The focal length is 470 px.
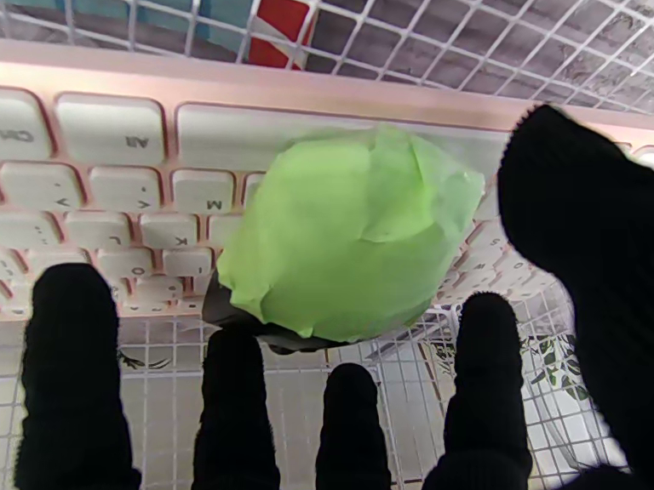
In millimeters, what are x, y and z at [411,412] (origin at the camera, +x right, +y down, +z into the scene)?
(81, 160, 433)

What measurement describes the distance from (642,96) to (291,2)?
148 mm

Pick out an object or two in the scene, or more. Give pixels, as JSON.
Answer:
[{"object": "pink keyboard", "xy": [50, 179]}, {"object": "mouse", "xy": [347, 234]}]

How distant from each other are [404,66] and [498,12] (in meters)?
0.03

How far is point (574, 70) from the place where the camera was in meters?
0.17

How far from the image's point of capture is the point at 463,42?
153mm

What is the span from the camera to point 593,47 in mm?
159

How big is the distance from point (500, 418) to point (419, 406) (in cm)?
33.5

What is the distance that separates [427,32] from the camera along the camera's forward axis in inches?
5.84

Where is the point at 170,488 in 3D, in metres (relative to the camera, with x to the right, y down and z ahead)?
(-0.116, 0.182, 0.348)

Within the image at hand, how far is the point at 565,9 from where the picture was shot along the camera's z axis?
0.15 m

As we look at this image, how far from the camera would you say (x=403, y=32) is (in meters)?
0.15

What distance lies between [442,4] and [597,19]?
0.06 m

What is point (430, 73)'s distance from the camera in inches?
6.37

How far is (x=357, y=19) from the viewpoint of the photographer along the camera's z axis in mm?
136
